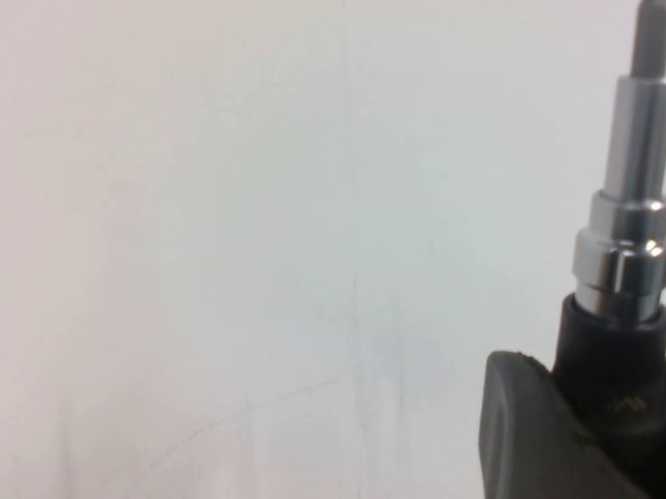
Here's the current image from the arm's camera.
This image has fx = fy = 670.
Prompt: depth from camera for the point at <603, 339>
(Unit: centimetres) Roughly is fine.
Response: 10

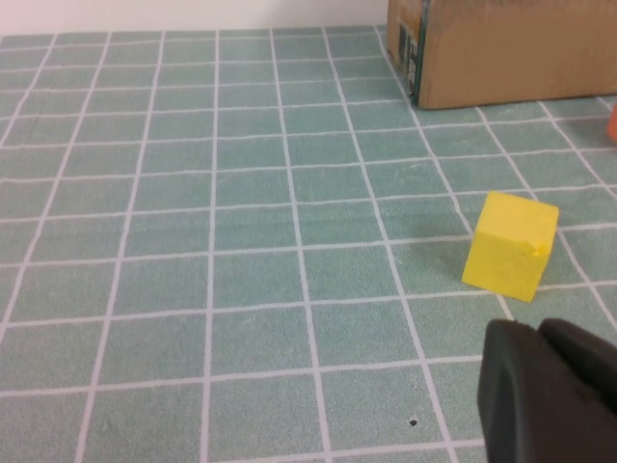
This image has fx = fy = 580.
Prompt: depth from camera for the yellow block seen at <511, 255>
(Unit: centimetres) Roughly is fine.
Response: 28

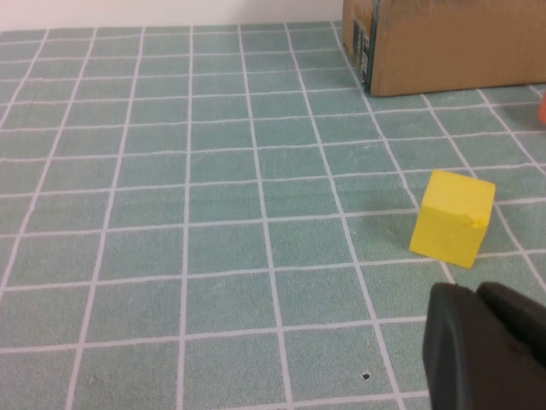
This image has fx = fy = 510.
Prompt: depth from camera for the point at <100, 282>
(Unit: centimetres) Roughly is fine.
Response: 29

